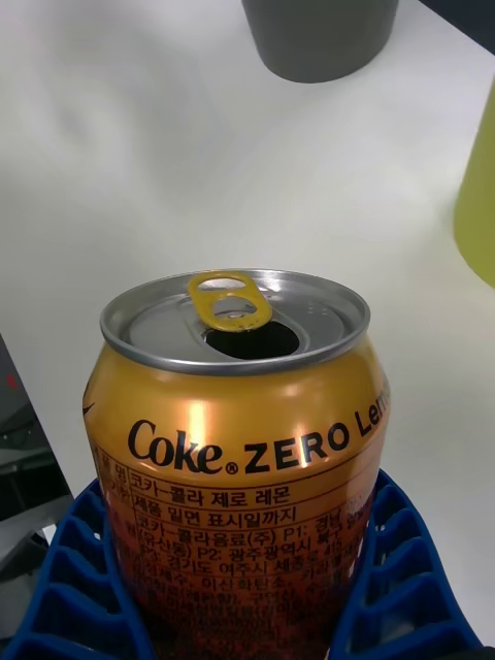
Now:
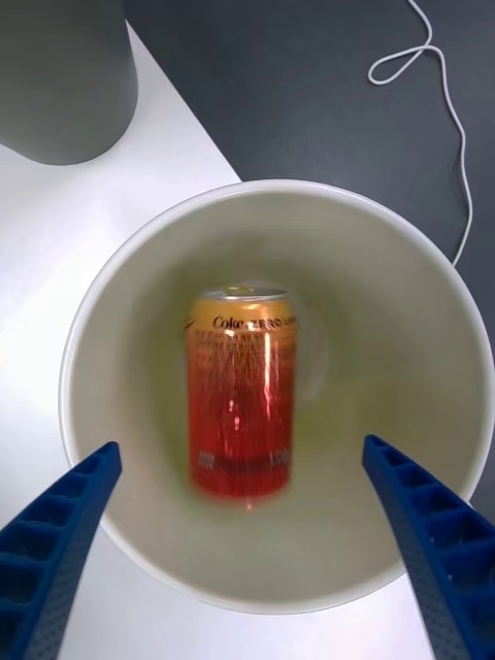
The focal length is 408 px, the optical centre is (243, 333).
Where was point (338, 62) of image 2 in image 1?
out of view
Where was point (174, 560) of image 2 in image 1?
out of view
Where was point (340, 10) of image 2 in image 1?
out of view
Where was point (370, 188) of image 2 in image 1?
out of view
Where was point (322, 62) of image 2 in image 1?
out of view
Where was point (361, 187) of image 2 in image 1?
out of view
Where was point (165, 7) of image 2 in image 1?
out of view
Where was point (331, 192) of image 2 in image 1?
out of view
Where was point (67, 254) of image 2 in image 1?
[328, 152]
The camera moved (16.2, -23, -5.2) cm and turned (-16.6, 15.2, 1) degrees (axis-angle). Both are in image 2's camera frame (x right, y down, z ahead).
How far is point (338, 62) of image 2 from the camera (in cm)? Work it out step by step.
In image 1: out of view, so can't triangulate
Depth by eye ≈ 42.5 cm
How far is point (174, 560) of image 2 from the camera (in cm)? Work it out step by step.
In image 1: out of view, so can't triangulate
Depth by eye ≈ 20.2 cm
